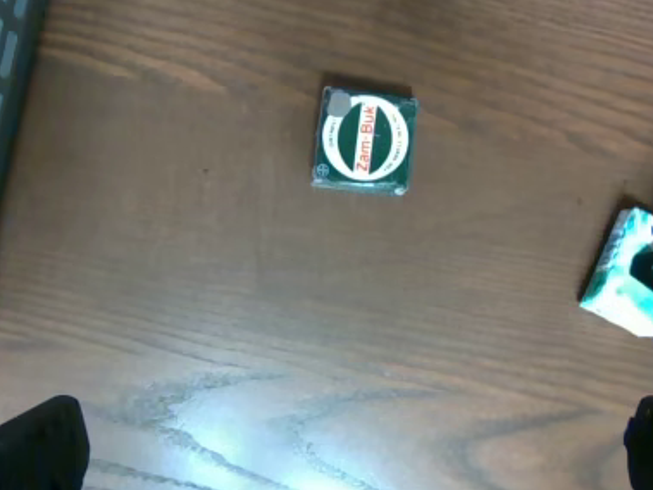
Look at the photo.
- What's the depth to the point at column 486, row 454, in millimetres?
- 378 millimetres
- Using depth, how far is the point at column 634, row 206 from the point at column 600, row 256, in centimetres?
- 4.7 centimetres
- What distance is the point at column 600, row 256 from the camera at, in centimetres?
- 38.4 centimetres
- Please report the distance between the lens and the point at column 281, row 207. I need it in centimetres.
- 38.0 centimetres
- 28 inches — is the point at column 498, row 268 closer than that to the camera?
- Yes
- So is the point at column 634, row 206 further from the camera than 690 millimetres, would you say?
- No
